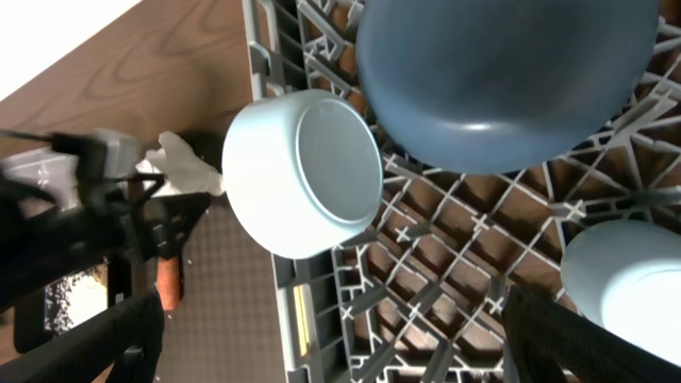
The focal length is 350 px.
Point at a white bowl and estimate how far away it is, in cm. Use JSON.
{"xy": [301, 157], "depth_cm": 18.9}
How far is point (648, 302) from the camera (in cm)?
15.8
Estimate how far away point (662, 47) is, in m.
0.247
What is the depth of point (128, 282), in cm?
50.3
